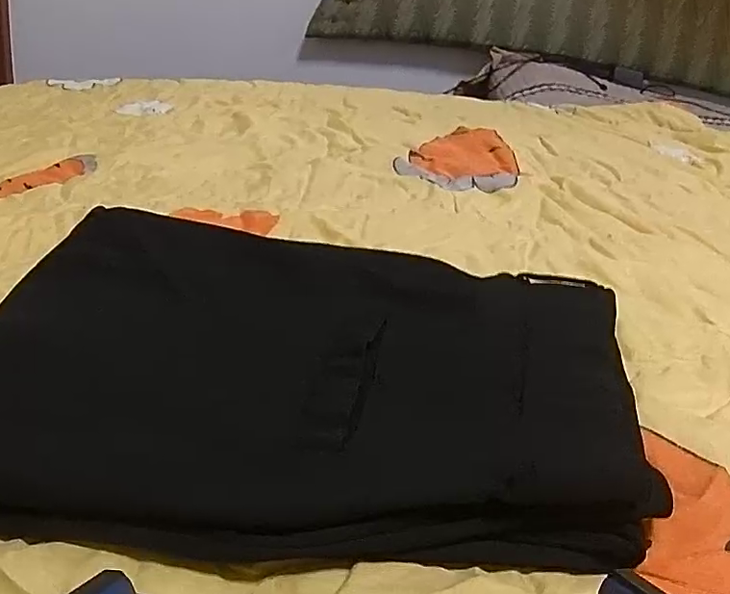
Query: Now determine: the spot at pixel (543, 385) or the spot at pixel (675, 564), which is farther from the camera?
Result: The spot at pixel (543, 385)
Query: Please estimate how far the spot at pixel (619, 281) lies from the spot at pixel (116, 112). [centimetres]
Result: 54.2 centimetres
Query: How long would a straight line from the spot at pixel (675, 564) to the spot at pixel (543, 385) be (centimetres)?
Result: 8.3 centimetres
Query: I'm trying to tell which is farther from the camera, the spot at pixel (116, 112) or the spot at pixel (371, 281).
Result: The spot at pixel (116, 112)
